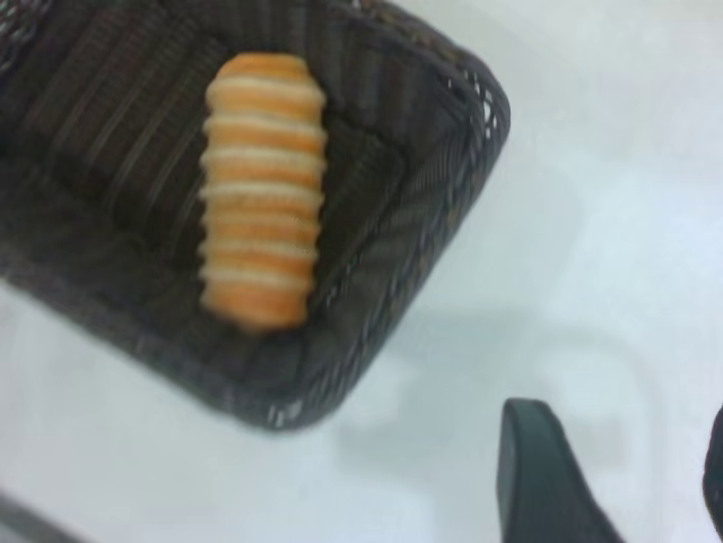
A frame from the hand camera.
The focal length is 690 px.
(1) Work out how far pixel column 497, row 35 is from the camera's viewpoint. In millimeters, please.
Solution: 414 millimeters
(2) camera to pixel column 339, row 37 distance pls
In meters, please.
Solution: 0.330 meters
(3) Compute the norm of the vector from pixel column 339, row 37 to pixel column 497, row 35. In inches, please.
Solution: 5.1 inches
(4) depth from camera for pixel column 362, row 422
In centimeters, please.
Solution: 39.3 centimeters
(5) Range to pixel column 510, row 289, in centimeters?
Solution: 40.0 centimeters
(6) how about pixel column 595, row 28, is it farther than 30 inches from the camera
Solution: No
